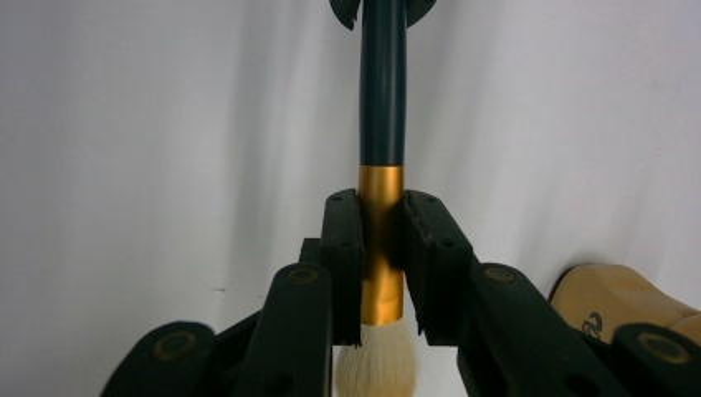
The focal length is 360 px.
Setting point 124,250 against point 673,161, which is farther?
point 673,161

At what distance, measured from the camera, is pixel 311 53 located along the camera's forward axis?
0.154m

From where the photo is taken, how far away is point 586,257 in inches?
9.09

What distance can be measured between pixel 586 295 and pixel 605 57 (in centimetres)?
13.7

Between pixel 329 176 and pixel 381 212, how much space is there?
0.083m

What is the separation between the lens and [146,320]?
0.508 feet

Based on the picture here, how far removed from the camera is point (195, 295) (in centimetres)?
15.9

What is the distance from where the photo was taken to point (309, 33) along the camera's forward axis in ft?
0.498

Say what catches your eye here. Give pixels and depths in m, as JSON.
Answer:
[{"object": "gold ferrule", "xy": [381, 240], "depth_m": 0.089}]

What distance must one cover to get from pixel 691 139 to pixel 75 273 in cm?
35.9

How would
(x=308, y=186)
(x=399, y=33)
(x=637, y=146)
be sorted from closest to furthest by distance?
(x=399, y=33) → (x=308, y=186) → (x=637, y=146)

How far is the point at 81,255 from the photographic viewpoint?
5.58 inches

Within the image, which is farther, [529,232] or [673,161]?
[673,161]

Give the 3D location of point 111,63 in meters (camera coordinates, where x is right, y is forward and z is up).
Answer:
(-0.088, 0.132, 0.050)

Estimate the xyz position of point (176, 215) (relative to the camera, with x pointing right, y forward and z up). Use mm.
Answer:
(-73, 150, -8)

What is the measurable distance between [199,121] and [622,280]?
0.769 ft

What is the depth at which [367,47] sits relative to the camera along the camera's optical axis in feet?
0.263

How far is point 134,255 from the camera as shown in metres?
0.148
